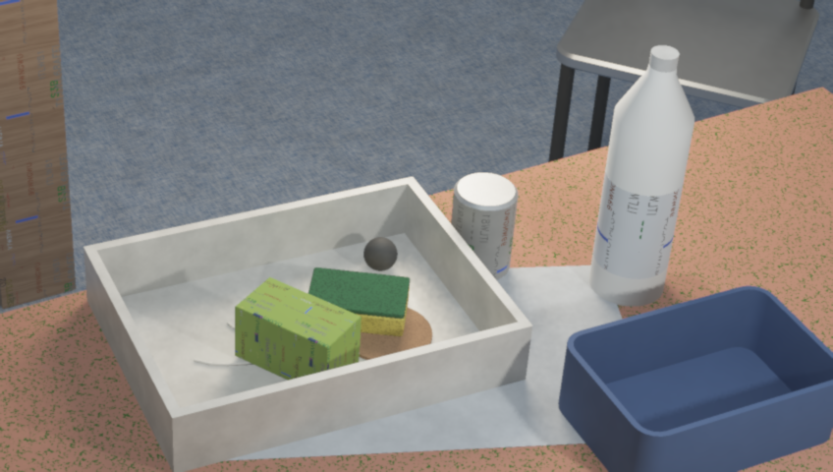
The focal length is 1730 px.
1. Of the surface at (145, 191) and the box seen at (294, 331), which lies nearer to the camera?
The box seen at (294, 331).
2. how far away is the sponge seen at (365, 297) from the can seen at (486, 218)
Around 0.5ft.
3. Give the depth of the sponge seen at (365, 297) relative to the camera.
Around 6.3ft.
